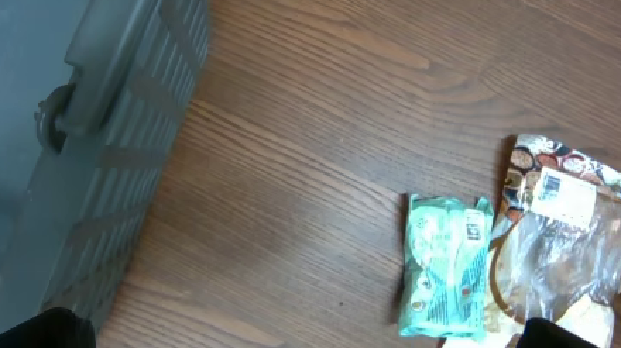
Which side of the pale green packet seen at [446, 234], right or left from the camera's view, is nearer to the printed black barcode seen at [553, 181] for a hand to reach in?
Right

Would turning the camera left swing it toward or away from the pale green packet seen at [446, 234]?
Away from

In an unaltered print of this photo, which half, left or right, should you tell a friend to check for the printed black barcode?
Right

